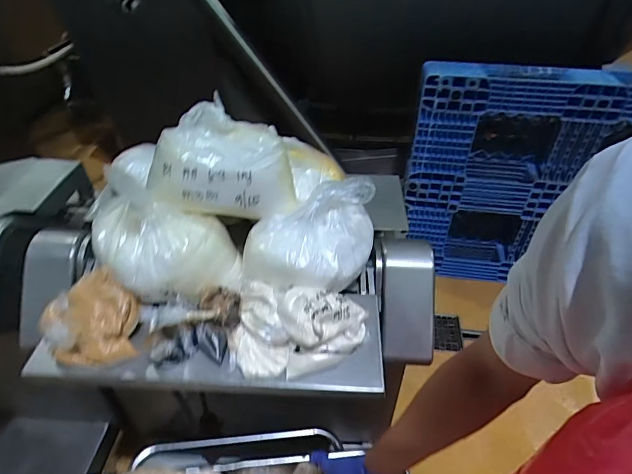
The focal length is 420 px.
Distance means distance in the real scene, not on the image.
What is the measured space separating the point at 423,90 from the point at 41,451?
6.782 ft

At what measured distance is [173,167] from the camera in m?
0.757

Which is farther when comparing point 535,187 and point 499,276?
point 499,276

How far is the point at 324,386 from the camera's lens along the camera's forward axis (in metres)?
0.691

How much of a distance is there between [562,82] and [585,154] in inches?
13.89

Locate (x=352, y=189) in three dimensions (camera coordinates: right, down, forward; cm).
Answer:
(6.6, -8.5, 75.9)

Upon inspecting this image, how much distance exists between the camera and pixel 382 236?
1.147m

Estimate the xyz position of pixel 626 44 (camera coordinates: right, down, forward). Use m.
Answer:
(1.515, -0.938, 2.068)

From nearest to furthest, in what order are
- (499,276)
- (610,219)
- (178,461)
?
(610,219) < (178,461) < (499,276)

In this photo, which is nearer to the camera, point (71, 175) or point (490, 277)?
point (71, 175)

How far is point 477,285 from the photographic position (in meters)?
2.240

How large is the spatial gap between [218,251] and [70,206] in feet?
2.684

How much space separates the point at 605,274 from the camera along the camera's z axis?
0.776 ft

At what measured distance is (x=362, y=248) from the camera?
78.2cm

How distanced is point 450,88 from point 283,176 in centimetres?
118.6

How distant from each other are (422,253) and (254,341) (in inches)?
15.76

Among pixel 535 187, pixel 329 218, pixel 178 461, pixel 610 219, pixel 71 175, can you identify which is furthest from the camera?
pixel 535 187

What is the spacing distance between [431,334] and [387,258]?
0.579 feet

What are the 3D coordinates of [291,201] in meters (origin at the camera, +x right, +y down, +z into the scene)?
(-0.049, -0.072, 0.863)

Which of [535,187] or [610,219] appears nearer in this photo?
[610,219]

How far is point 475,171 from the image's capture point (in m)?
1.961

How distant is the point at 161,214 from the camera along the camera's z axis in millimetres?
743

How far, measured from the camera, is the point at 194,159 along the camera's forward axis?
0.753m
